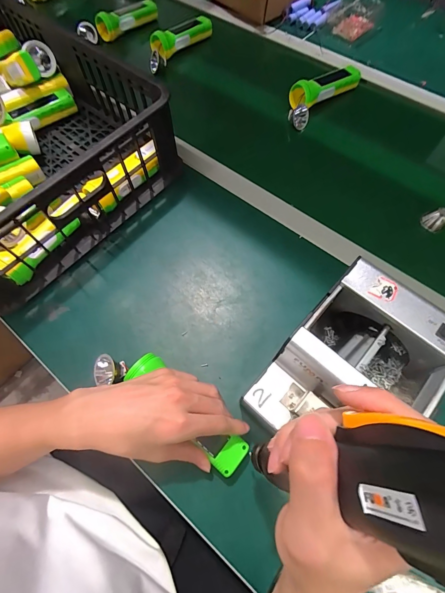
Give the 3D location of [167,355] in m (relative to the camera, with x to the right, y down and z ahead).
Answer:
(-0.075, 0.081, 0.399)

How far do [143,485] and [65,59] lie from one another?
2.499 feet

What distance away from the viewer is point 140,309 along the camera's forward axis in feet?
1.42

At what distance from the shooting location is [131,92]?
47.5 cm

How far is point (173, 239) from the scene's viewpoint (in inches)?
18.78

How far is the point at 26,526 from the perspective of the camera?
0.29 metres

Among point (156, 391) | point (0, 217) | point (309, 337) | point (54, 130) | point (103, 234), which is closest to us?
point (309, 337)

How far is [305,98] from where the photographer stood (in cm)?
58.4

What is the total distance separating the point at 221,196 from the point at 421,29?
78.1cm

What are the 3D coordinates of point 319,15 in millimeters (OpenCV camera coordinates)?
(246, -711, 736)

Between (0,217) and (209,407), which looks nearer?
(209,407)

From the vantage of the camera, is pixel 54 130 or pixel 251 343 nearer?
pixel 251 343

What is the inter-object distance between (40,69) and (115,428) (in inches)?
26.81

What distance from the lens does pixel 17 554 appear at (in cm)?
26.9

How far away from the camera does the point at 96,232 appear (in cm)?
47.2

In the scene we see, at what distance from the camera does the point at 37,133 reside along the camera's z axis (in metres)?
0.57

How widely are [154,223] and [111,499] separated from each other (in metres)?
0.40

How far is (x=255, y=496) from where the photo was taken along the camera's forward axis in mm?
330

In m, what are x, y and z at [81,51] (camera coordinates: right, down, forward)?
(-0.234, -0.408, 0.484)

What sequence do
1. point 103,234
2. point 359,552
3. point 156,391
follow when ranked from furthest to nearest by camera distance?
point 103,234 → point 156,391 → point 359,552

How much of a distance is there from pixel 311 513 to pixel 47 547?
310 mm

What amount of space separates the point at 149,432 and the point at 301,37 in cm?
96.1
